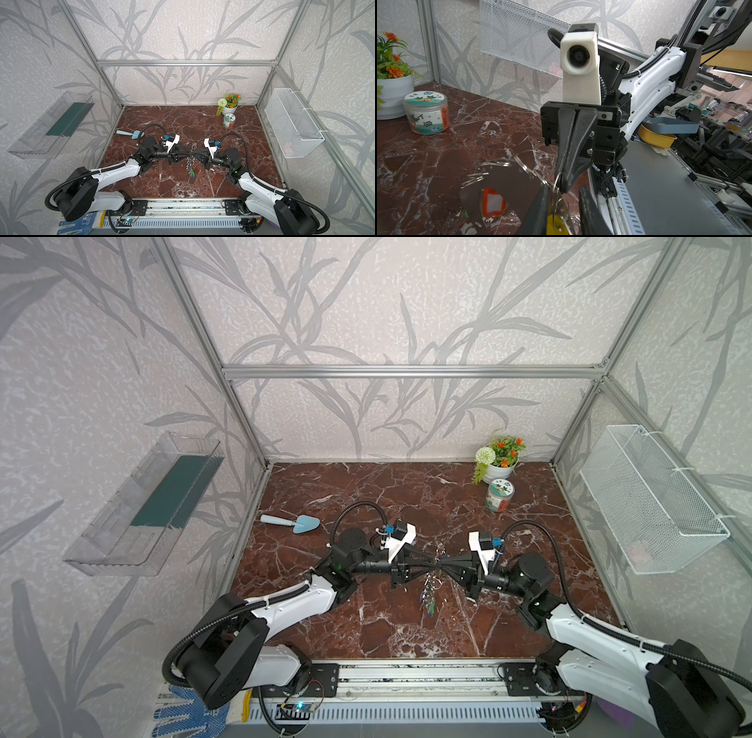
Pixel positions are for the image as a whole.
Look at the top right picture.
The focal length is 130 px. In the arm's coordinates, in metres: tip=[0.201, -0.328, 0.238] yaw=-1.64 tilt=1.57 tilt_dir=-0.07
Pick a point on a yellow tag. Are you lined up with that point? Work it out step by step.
Yellow tag: at (555, 225)
Spot straight below the gripper: (558, 203)
Error right in the picture: about 0.002 m
Error up in the picture: about -0.008 m
Picture right, in the arm's axes = (cos(yaw), sin(yaw)) = (cos(-1.64), sin(-1.64)) = (-0.069, -0.998)
Picture up, in the arm's axes = (-sin(yaw), cos(yaw)) = (0.998, -0.069)
Move = error right * picture right + error up * picture up = 0.002 * (-0.069, -0.998) + (-0.008) * (0.998, -0.069) = (-0.008, -0.001) m
Goal = tip + move = (0.201, -0.328) + (-0.008, -0.001) = (0.193, -0.329) m
Distance to move = sqrt((-0.008)^2 + (-0.001)^2) = 0.008 m
Lined up (within 0.02 m)? 0.008 < 0.02, so yes
